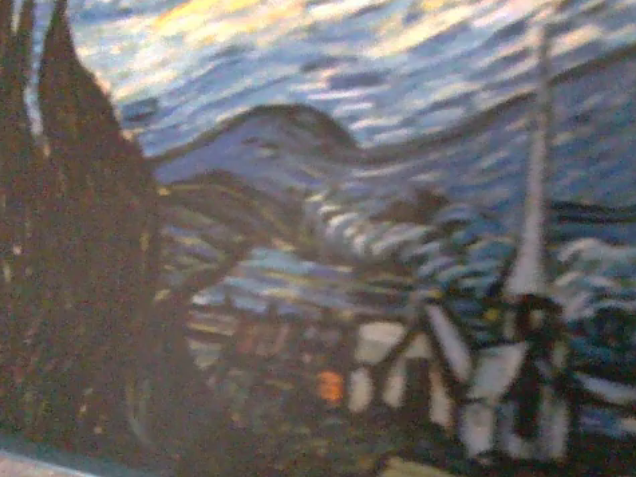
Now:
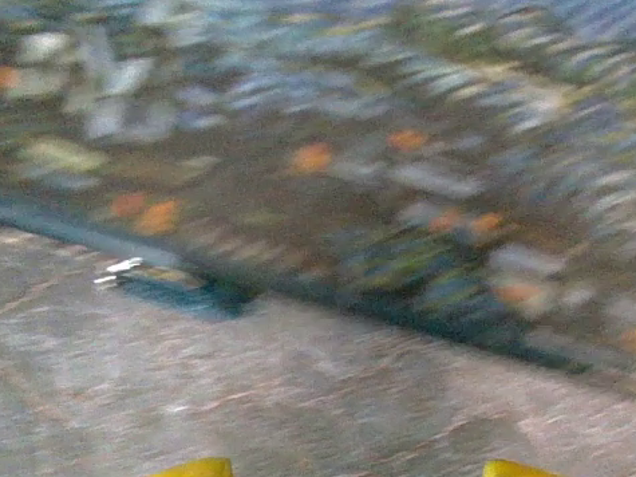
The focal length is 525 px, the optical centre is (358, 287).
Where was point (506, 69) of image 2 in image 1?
out of view
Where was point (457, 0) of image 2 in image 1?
out of view
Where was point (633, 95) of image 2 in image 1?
out of view
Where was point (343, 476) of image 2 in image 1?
out of view
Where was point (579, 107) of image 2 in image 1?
out of view
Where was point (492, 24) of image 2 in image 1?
out of view
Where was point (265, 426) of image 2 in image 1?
out of view
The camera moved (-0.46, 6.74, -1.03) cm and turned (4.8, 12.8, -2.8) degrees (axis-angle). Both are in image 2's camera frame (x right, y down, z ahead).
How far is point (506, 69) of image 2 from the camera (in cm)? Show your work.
In image 1: out of view, so can't triangulate
Depth by eye ≈ 5.4 cm
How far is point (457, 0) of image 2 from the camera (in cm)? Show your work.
In image 1: out of view, so can't triangulate
Depth by eye ≈ 5.5 cm
